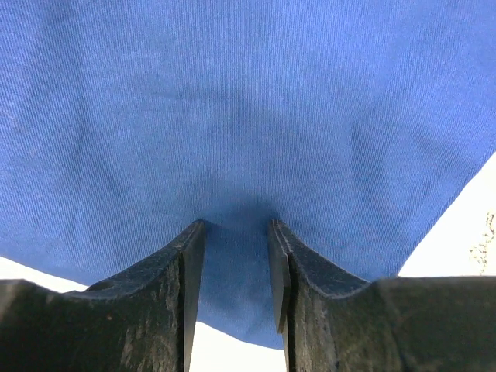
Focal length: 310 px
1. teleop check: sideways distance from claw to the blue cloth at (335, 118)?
Right: 0.046 m
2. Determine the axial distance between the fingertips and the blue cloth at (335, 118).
0.031 m
